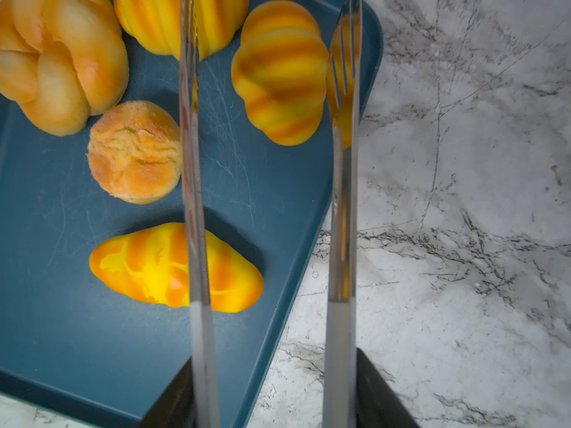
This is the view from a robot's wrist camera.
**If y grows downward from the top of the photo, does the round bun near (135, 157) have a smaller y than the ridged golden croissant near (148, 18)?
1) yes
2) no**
2

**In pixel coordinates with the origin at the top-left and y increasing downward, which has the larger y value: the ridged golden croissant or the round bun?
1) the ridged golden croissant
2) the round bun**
2

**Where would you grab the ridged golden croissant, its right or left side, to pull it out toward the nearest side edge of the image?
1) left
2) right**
1

